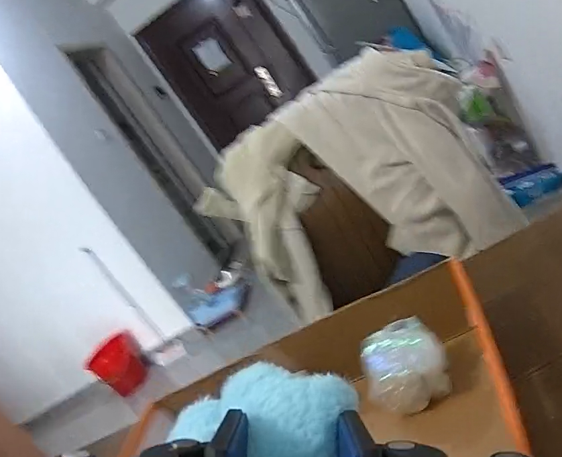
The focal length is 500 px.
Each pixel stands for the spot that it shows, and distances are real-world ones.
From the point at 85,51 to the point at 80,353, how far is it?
2242 millimetres

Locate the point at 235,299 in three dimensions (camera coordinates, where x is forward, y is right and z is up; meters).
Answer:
(2.784, -0.259, -0.397)

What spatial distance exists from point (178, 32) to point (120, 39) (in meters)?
0.53

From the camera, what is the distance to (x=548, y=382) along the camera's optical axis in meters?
0.29

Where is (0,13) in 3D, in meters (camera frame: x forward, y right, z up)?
(2.584, -1.744, 1.427)

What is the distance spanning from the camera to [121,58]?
3.97 meters

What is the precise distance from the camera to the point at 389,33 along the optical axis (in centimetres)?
253.1

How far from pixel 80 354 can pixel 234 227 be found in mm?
1746

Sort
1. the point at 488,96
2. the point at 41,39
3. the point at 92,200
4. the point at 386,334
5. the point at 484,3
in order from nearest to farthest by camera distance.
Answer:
the point at 386,334
the point at 484,3
the point at 488,96
the point at 92,200
the point at 41,39

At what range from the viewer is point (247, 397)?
0.13 meters

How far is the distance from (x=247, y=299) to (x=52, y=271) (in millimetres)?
1193

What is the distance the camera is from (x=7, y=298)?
2866 mm

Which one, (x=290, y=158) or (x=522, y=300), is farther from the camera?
(x=290, y=158)

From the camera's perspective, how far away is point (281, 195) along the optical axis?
99.7 centimetres

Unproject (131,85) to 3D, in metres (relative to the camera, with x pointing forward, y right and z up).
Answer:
(3.861, -1.214, 1.197)

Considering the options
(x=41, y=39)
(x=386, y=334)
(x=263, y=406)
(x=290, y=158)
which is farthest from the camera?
(x=41, y=39)

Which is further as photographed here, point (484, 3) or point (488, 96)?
point (488, 96)

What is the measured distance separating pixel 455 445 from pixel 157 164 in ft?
11.72

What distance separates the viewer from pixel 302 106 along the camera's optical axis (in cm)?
98.3

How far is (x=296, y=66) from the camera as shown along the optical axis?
4318mm

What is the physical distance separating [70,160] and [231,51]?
2238 millimetres

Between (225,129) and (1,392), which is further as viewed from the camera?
(225,129)

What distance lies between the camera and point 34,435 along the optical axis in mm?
3060
